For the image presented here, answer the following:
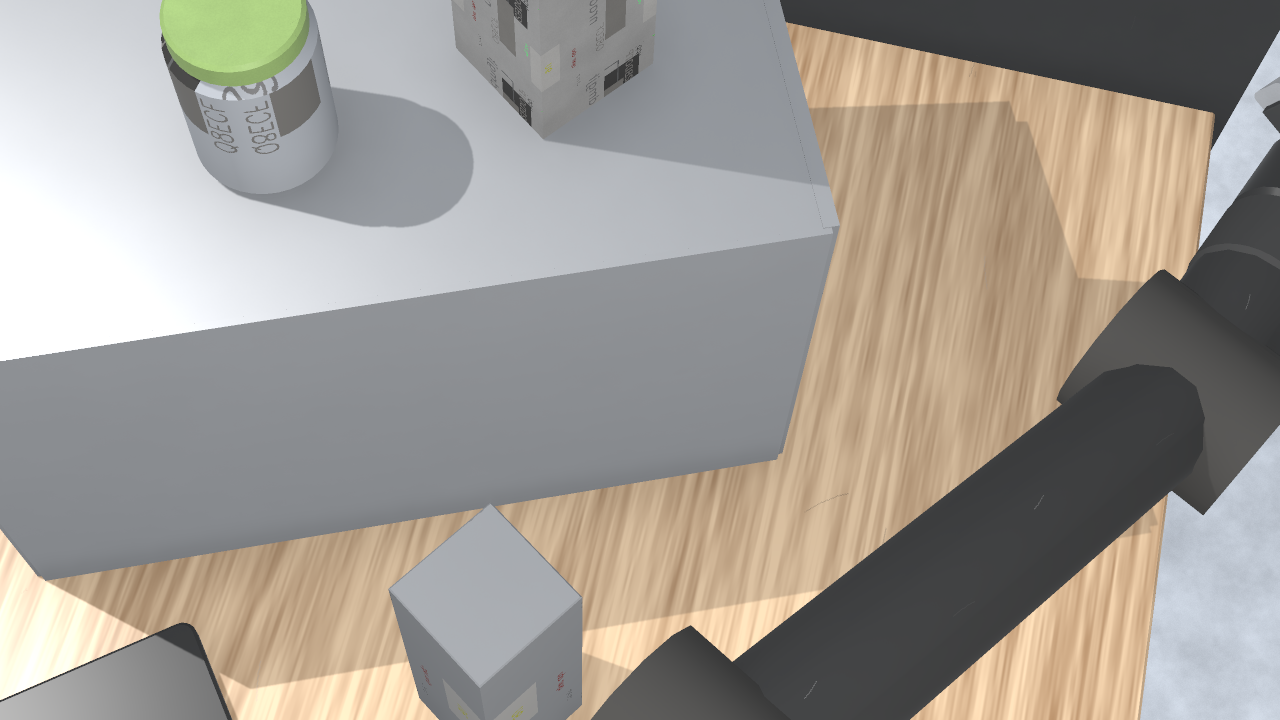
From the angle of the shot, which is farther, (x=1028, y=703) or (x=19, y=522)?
(x=1028, y=703)

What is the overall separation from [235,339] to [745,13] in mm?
310

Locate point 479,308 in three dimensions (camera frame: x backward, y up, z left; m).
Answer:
(-0.928, 0.025, 0.079)

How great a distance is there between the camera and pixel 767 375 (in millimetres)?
1069

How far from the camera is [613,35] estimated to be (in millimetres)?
914

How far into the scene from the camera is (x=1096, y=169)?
1.29 metres

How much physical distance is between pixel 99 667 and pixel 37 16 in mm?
383

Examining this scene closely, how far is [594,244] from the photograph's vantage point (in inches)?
36.26

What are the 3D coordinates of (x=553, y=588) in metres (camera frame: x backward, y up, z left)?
(-0.937, -0.113, 0.043)

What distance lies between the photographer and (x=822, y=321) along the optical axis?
4.045 feet

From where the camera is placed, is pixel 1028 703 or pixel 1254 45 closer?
pixel 1028 703

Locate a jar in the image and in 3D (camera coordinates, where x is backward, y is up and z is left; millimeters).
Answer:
[252,89], at (-846, 121, 173)

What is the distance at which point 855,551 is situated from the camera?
3.824 feet

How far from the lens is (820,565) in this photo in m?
1.16

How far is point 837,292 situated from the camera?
1242mm

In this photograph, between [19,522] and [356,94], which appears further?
[19,522]

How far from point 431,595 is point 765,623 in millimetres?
280

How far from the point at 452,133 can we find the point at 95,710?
0.41 metres
